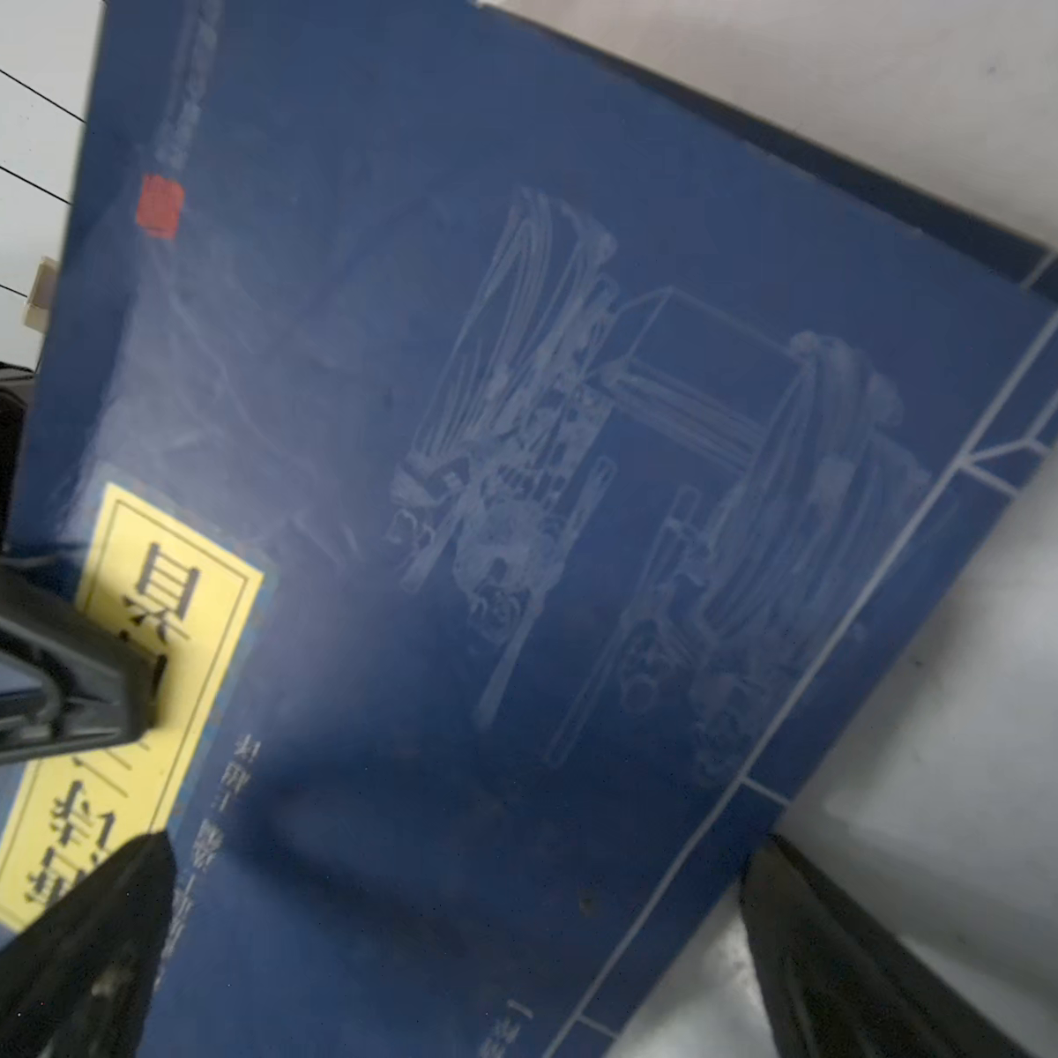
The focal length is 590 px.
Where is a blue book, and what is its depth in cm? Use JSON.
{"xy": [581, 406], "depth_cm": 8.2}
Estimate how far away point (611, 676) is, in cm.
8.9
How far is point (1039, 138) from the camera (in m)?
0.088
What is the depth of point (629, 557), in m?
0.085
